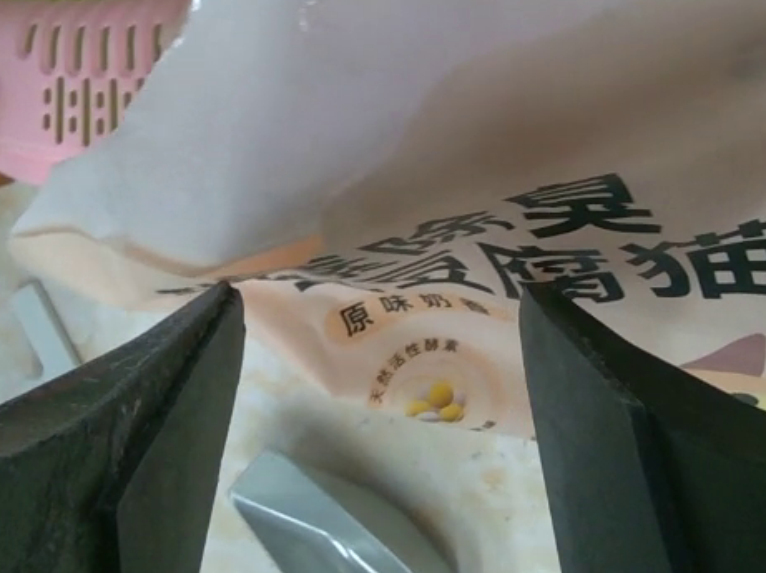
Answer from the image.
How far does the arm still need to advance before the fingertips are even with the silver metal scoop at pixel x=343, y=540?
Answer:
2.0 cm.
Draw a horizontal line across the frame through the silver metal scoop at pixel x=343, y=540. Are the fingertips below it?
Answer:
No.
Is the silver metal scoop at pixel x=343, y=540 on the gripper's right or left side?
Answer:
Left.
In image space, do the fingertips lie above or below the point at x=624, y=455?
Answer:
Above.
